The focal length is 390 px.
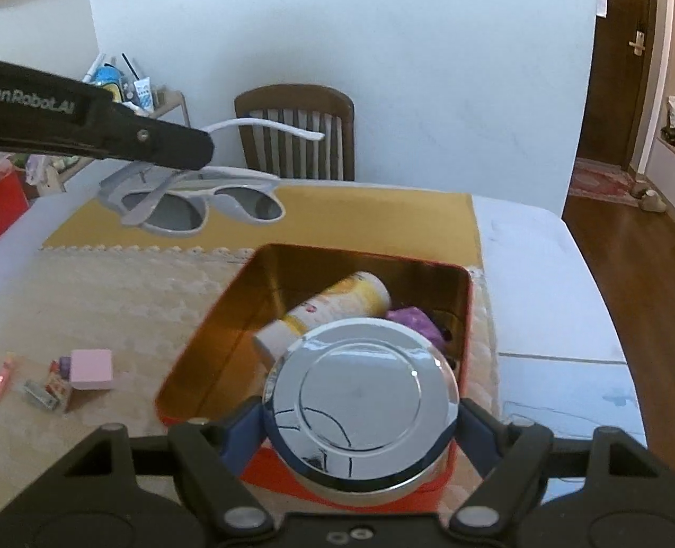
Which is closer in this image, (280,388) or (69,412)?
(280,388)

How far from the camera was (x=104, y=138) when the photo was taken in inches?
4.30

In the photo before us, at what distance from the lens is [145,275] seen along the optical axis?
43.6cm

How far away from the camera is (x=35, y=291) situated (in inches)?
17.46

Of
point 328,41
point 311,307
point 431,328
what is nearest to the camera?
point 431,328

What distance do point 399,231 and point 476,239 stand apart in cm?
9.0

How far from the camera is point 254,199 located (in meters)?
0.206

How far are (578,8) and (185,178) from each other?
1.193 m

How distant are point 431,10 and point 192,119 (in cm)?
85.5

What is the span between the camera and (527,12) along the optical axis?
0.833 m

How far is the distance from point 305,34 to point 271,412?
1.184 metres

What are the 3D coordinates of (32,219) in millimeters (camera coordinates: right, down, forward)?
(-659, -136, 658)

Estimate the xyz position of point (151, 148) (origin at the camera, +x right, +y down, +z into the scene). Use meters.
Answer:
(-0.076, -0.053, 0.144)

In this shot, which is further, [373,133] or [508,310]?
[373,133]

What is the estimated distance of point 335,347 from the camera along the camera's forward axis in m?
0.128

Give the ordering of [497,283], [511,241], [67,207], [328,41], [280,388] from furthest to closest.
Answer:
[328,41] > [67,207] > [511,241] > [497,283] > [280,388]

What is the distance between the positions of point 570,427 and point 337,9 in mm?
1148

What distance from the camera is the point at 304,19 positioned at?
3.249 feet

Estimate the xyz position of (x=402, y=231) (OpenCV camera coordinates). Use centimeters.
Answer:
(7.5, -5.1, 45.7)

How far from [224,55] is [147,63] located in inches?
12.34

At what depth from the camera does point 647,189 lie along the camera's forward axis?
1.961m

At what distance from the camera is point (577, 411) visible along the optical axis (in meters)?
0.254

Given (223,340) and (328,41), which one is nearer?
(223,340)
